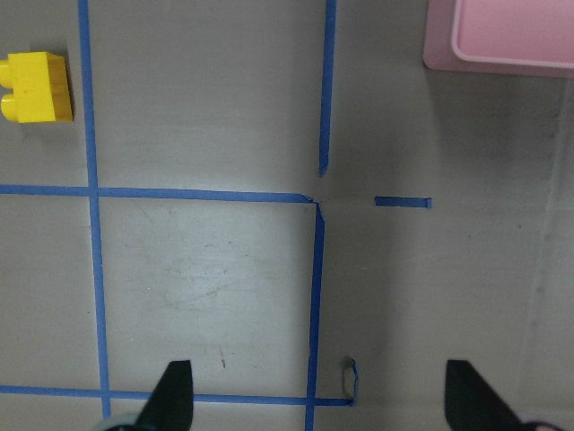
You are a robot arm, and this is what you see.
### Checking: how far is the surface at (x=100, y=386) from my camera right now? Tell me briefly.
Roughly 0.483 m.

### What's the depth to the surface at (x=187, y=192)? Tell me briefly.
Close to 0.437 m.

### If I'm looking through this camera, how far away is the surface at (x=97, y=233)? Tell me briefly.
Roughly 0.447 m.

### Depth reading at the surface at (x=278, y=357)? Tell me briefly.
About 0.474 m from the camera.

